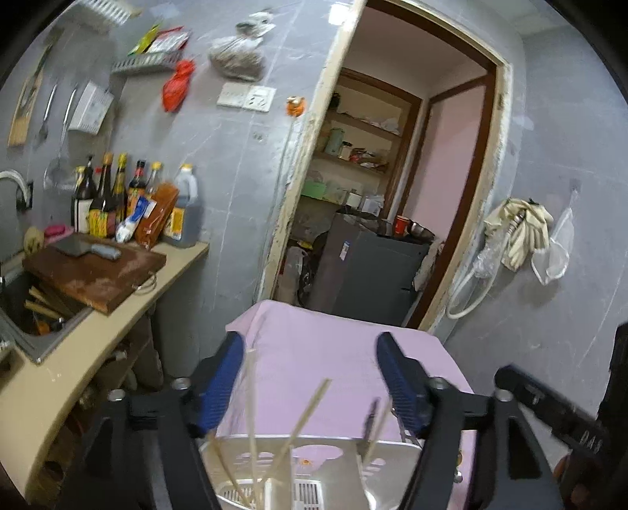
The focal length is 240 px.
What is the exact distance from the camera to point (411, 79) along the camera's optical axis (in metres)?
1.466

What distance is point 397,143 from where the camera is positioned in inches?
71.14

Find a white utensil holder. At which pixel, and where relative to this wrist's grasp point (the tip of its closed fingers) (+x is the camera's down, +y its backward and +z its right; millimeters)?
[306, 463], offset (198, -99, -4)

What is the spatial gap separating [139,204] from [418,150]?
192.1cm

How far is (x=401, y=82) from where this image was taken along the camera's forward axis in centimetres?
149.5

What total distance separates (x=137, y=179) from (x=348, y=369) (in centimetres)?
83.2

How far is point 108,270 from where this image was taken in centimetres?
38.5

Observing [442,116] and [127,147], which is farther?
[442,116]

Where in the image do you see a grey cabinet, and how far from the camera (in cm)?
[369, 271], 123.3 cm

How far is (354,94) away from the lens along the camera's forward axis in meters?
1.667

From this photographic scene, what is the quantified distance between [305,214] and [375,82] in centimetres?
134.8

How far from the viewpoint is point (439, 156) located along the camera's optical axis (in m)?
1.347

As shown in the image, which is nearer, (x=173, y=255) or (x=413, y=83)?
(x=173, y=255)

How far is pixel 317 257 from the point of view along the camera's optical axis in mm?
1767

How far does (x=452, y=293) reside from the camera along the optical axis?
2.885 feet

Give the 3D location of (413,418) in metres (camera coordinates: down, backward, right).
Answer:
(0.049, -0.066, 0.035)

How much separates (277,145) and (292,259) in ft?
3.682

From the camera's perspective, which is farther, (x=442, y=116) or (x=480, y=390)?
(x=442, y=116)

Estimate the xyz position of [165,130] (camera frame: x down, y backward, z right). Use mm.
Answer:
(-478, -594, -481)

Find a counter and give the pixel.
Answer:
(79, 353)
